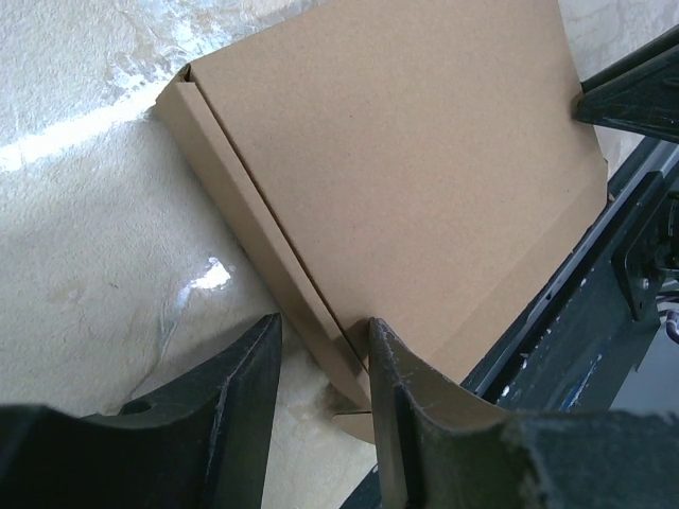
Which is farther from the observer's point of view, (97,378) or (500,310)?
(500,310)

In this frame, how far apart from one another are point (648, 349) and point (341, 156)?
38.9cm

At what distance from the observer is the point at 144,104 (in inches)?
5.17

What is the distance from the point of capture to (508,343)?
26.6 centimetres

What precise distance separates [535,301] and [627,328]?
0.433ft

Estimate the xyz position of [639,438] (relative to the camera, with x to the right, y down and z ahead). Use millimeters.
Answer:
(23, 14, 32)

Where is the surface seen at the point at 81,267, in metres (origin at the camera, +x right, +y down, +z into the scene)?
(-0.080, 0.003, 0.123)

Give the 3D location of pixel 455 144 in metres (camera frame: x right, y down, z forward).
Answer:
(0.044, -0.046, 0.167)

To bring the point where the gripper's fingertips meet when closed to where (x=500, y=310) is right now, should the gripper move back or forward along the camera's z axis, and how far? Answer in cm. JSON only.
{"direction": "forward", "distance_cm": 4.3}

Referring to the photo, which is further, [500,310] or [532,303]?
[532,303]

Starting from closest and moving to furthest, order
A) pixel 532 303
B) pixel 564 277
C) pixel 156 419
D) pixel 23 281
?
pixel 156 419 < pixel 23 281 < pixel 532 303 < pixel 564 277

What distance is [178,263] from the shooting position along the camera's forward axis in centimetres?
14.0

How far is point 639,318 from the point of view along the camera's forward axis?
0.354 m

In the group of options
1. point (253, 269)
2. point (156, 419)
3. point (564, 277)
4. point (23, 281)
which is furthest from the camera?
point (564, 277)

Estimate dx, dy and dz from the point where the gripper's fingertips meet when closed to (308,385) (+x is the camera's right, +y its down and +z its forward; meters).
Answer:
(-0.008, 0.029, 0.025)

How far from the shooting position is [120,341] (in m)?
0.131

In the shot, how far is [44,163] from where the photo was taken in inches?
4.61

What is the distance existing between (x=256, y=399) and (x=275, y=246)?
46 mm

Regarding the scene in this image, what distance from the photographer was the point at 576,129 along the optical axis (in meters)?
0.222

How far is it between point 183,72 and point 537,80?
0.543 feet

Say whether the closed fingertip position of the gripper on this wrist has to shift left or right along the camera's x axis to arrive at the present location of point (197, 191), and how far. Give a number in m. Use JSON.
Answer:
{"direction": "left", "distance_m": 0.043}

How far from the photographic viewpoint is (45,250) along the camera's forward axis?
0.118 m

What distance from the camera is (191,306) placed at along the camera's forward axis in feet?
0.469

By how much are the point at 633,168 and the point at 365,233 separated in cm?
33.6

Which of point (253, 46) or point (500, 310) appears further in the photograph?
point (500, 310)

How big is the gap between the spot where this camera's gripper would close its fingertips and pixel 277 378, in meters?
0.025

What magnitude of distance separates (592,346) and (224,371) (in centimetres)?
31.2
